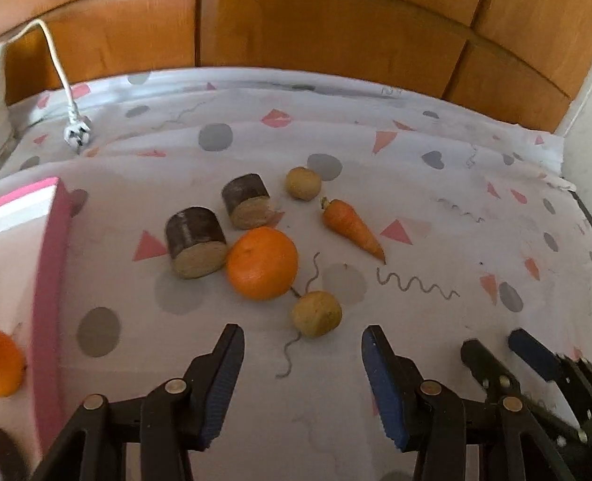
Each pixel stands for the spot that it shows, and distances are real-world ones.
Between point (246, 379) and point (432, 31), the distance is 47.2 cm.
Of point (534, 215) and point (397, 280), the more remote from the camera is point (534, 215).
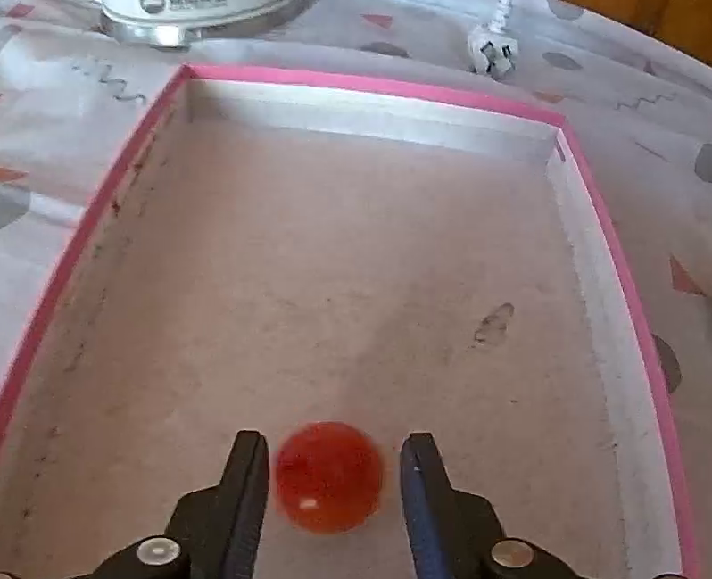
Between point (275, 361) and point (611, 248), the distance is 12.7 cm.
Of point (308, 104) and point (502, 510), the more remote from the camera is point (308, 104).
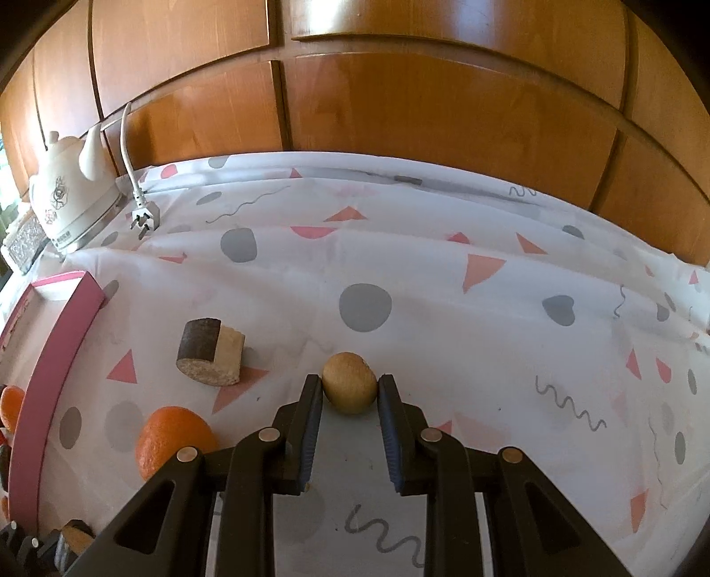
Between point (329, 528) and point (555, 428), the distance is 12.4 cm.
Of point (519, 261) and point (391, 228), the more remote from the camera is point (391, 228).
